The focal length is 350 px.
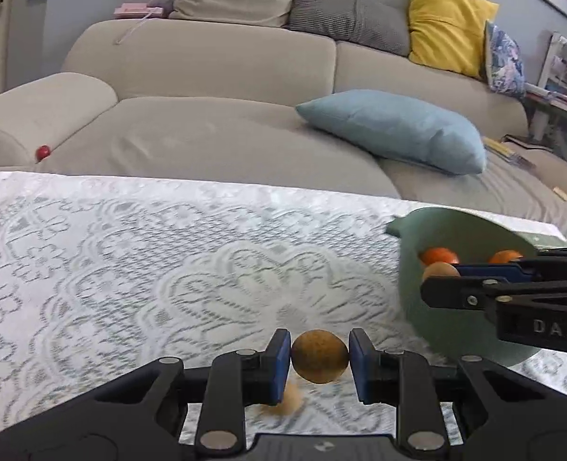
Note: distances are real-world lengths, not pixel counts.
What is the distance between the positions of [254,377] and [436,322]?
207 millimetres

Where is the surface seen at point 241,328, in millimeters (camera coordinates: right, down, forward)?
(-36, 81, 286)

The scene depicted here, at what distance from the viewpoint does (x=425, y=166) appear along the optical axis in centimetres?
76.4

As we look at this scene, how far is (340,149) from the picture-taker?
748mm

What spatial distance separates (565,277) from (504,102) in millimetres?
1528

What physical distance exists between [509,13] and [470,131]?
1.147 meters

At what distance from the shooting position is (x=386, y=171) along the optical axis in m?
0.769

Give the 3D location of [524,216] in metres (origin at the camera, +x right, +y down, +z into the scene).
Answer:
(0.572, -0.043, 0.706)

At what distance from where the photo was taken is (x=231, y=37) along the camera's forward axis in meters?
1.090

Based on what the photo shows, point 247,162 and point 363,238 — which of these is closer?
point 363,238

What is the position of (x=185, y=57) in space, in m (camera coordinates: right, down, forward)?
(-0.343, -0.588, 1.069)

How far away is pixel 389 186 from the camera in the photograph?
679 mm

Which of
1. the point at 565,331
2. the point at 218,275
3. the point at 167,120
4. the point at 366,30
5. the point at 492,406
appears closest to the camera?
the point at 492,406

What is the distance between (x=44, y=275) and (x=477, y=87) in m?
1.573

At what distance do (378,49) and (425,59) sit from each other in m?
0.196

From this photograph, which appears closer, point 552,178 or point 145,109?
point 145,109

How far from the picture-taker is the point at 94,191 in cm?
45.3

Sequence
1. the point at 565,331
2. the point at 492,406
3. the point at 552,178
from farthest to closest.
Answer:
the point at 552,178 > the point at 565,331 > the point at 492,406

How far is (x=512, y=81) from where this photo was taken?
122.9 cm

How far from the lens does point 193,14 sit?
3.528 feet

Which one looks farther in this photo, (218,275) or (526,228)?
(526,228)

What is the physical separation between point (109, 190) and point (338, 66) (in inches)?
39.27

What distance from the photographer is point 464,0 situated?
111.4cm
